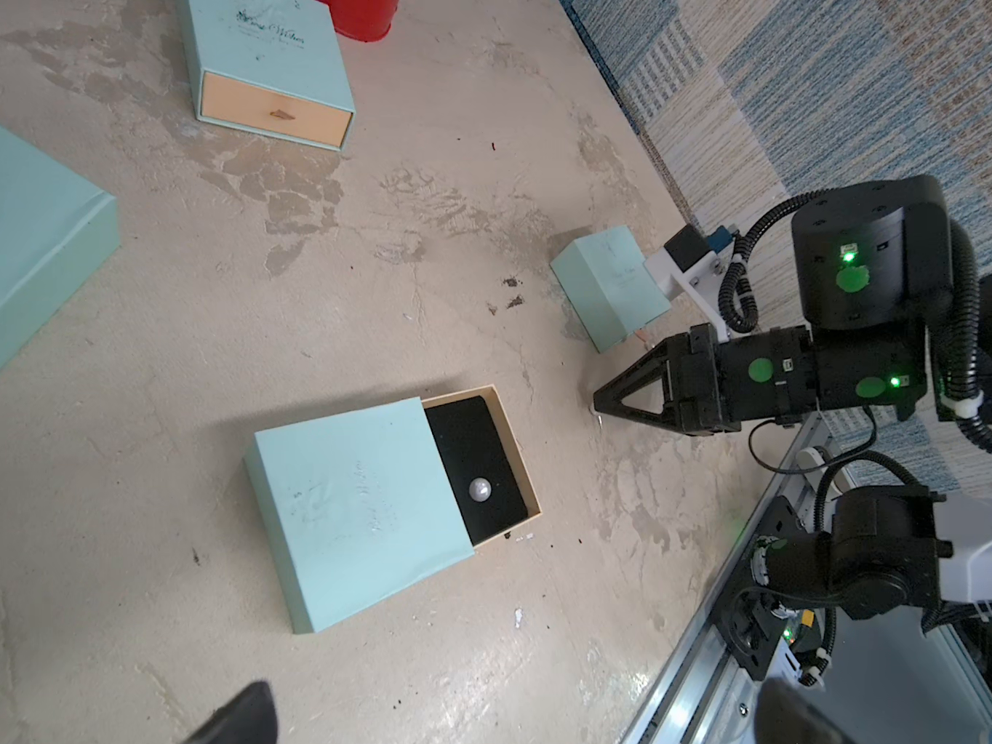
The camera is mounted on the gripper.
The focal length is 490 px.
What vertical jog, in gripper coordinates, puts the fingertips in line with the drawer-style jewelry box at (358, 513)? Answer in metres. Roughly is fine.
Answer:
down by 0.06
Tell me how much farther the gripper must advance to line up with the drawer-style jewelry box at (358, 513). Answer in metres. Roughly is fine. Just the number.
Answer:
0.13
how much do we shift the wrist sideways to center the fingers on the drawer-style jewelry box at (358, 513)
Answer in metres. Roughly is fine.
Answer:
left by 0.08
